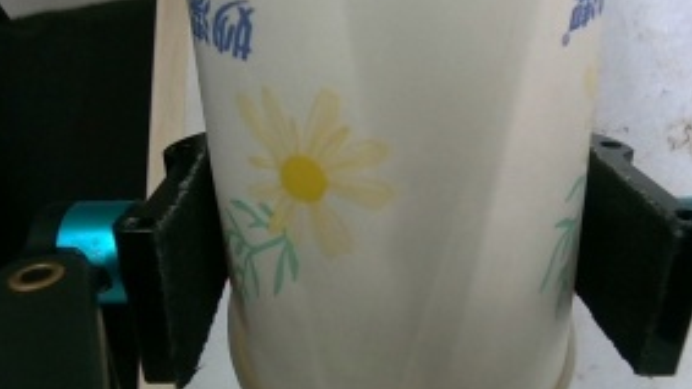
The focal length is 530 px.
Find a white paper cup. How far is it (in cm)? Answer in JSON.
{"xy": [394, 18], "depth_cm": 6.2}
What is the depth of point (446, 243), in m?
0.073
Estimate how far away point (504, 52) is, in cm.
6.5
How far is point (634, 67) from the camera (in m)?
0.191
